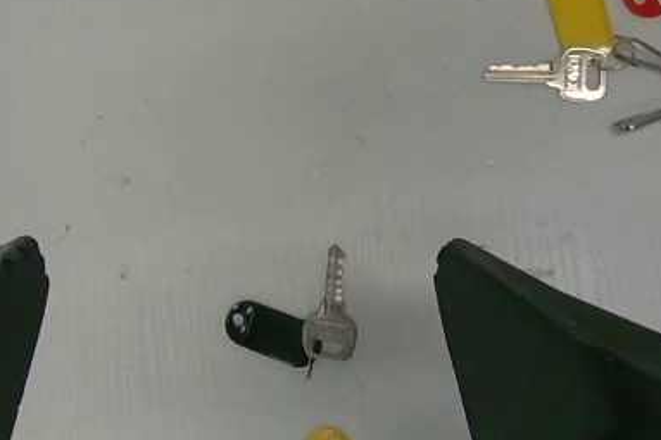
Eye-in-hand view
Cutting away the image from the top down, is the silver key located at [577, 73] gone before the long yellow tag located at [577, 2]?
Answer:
No
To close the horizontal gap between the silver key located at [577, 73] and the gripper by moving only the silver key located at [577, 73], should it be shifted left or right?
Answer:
Left
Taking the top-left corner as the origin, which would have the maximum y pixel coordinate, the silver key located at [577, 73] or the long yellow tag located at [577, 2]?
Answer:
The silver key
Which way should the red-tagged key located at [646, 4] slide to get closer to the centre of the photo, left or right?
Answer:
Left
